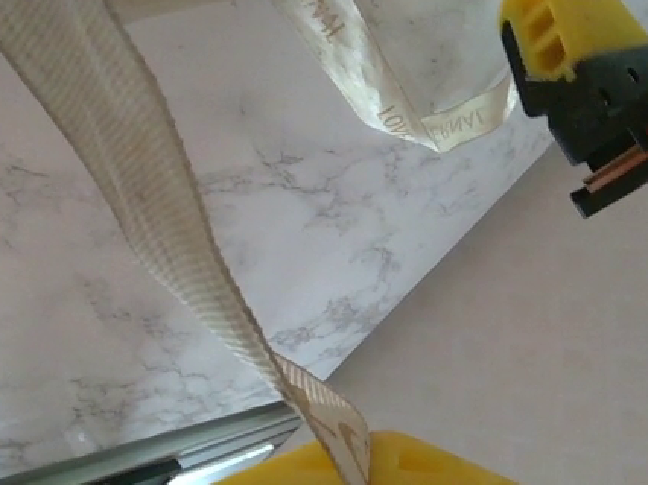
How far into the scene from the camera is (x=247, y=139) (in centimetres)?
25.4

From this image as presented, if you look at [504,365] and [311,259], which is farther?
[504,365]

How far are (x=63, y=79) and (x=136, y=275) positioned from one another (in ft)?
0.65

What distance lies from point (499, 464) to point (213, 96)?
0.49m

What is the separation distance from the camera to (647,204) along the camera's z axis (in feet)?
1.69

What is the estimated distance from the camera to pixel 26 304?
0.24 meters

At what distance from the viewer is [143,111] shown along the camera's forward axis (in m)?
0.08

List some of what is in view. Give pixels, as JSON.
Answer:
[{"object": "ribbon", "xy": [139, 175]}]

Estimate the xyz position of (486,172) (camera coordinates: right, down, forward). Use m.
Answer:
(0.127, -0.055, 0.462)

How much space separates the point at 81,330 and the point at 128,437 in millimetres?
155

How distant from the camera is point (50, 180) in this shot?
205mm

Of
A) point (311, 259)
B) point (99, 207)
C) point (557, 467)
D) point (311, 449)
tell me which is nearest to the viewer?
point (311, 449)

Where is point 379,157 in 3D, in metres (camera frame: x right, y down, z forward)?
(0.032, -0.048, 0.338)

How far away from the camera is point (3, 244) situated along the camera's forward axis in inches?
8.38

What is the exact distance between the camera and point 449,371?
1.959 ft

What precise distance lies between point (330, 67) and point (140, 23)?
9.0 cm

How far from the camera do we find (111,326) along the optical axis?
0.29 meters

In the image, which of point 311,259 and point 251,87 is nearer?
point 251,87
